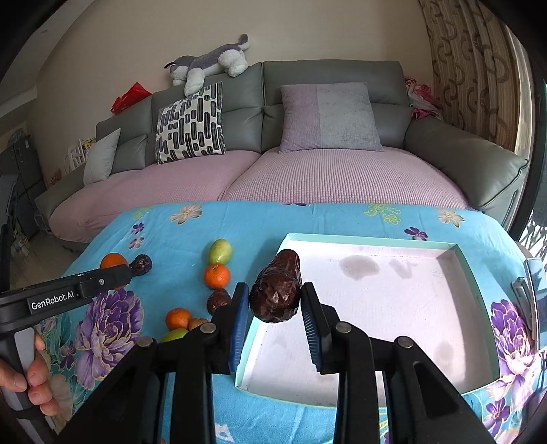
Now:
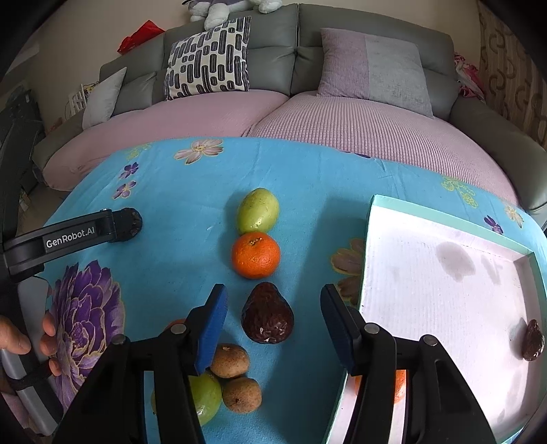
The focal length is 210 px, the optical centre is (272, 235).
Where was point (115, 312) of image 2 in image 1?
[137, 313]
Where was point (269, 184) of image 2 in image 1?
[231, 234]
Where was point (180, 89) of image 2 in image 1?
[169, 155]
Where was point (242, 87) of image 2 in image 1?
[219, 151]
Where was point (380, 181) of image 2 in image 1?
[307, 222]
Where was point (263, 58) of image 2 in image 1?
[235, 121]
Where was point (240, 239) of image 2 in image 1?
[208, 268]
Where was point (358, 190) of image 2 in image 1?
[288, 231]
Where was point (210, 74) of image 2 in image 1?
[192, 141]
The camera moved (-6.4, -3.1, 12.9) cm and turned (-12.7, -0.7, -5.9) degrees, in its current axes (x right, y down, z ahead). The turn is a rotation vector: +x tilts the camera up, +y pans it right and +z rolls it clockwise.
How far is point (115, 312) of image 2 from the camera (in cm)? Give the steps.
Same point in image 1: (137, 313)
Lens distortion: too large to triangulate
Depth ≈ 13.9 cm
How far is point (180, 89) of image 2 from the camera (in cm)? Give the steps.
Same point in image 1: (169, 155)
Lens distortion: too large to triangulate
Depth ≈ 62.7 cm
